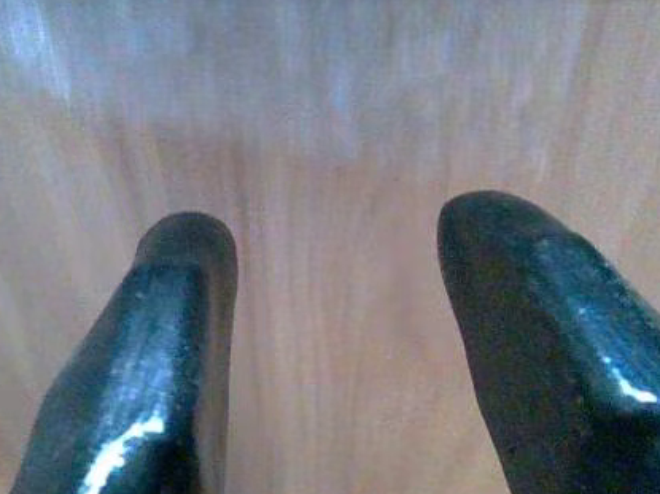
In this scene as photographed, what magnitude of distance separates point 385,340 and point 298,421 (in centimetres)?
7.3

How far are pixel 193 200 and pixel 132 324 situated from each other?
15.2 cm

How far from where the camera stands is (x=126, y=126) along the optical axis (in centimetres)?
18.8

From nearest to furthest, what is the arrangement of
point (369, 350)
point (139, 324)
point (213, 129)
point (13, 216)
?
point (139, 324) → point (213, 129) → point (13, 216) → point (369, 350)

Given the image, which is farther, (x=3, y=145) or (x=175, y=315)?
(x=3, y=145)

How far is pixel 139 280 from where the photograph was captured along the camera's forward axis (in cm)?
6.8

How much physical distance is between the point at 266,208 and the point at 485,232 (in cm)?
13.4

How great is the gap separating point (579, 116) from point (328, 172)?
0.071 metres

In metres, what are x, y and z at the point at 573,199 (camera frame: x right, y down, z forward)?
(0.074, -0.015, 0.204)

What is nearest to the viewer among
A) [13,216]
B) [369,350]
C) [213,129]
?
[213,129]

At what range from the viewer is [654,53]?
0.168 m

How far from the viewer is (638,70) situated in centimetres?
17.2

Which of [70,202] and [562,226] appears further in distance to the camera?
[70,202]

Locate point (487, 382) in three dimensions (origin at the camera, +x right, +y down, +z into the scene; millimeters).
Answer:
(20, 17, 83)

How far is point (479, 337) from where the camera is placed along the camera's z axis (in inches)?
3.37

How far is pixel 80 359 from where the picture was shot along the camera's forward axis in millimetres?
61

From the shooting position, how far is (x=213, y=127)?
0.187 metres

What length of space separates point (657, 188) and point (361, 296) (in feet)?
0.335

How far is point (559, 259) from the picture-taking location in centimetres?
7.1

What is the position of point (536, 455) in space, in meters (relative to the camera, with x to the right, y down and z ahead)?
(0.022, 0.022, 0.070)

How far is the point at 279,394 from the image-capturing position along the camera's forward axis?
0.289m

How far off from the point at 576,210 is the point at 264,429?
0.180 m

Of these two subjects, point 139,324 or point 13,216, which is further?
point 13,216
